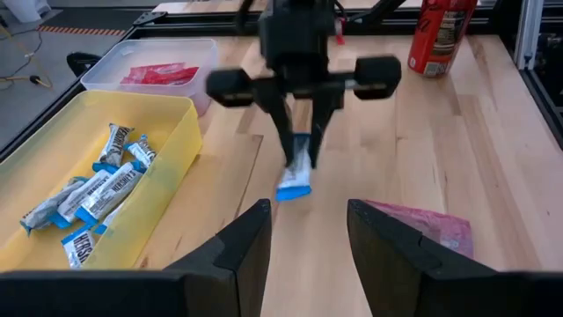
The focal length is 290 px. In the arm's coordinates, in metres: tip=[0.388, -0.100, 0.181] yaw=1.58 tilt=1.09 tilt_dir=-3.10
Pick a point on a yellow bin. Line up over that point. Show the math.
Yellow bin: at (55, 157)
Going straight down, the gripper lands: below the image
Error right in the image ≈ -0.327 m
Error up in the image ≈ 0.200 m
Image right, in the arm's axes = (cos(yaw), sin(yaw)) = (cos(1.58), sin(1.58)) = (-0.009, 1.000)
Image up, in the arm's axes = (-sin(yaw), cos(yaw)) = (-1.000, -0.009)
Move = error right × image right + error up × image up = -0.327 × (-0.009, 1.000) + 0.200 × (-1.000, -0.009) = (-0.197, -0.329) m
New position = tip + move = (0.388, -0.100) + (-0.197, -0.329) = (0.191, -0.429) m
Length of the move = √((-0.197)² + (-0.329)²) = 0.383 m
Already lined up (within 0.02 m)? 0.383 ≥ 0.02, so no
